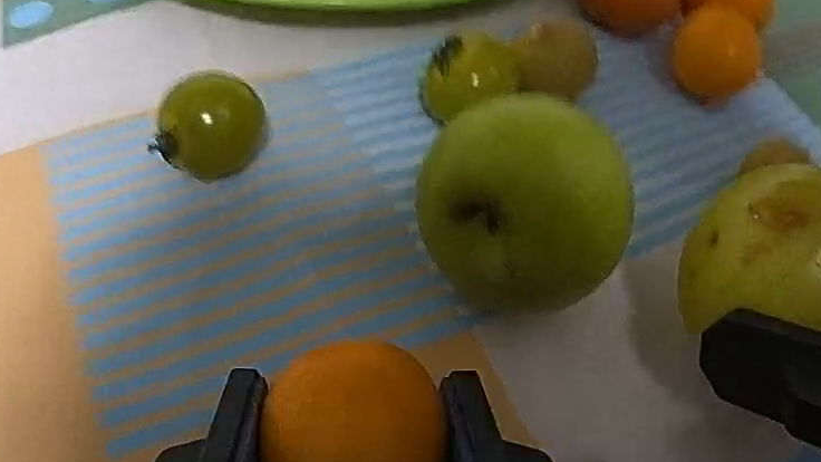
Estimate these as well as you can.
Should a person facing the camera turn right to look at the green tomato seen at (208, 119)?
yes
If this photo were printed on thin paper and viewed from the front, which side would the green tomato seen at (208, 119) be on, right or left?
left
